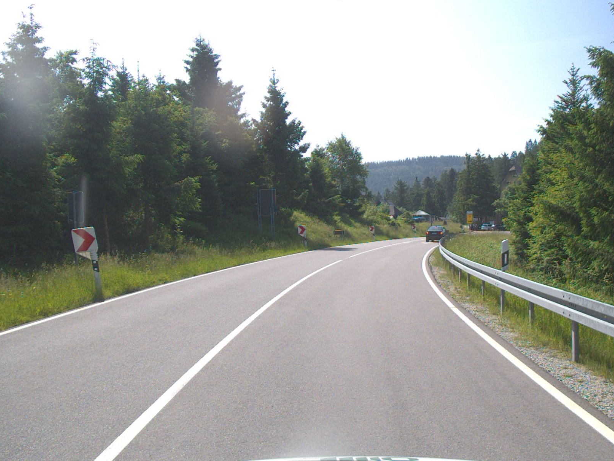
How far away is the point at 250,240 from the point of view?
122ft

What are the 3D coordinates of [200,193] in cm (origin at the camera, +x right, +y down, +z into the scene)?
(-630, -207, 3705)

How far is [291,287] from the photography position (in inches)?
600

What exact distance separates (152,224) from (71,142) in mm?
6653

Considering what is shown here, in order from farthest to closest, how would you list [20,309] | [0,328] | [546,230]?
[546,230]
[20,309]
[0,328]

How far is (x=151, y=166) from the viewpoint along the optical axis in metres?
29.5

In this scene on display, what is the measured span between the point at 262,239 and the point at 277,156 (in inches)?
404

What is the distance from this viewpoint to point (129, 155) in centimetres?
2968

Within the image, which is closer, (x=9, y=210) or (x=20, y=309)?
(x=20, y=309)

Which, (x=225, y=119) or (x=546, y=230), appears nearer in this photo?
(x=546, y=230)

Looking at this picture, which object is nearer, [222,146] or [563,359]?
[563,359]

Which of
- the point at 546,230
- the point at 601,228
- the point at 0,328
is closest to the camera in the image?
the point at 0,328

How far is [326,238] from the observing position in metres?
48.5

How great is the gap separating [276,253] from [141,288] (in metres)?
17.4

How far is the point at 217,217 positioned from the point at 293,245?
509 centimetres

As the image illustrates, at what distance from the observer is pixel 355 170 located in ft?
256

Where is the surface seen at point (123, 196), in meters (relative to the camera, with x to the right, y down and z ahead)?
(-7.73, -1.38, 26.53)

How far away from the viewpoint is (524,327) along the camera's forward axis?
941 cm

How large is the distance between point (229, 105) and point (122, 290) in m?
34.2

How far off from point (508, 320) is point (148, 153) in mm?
23303

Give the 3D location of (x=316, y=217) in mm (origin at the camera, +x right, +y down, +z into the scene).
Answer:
(861, -1204, 59494)

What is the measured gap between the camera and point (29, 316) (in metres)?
11.0

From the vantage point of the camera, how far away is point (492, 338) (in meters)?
8.69
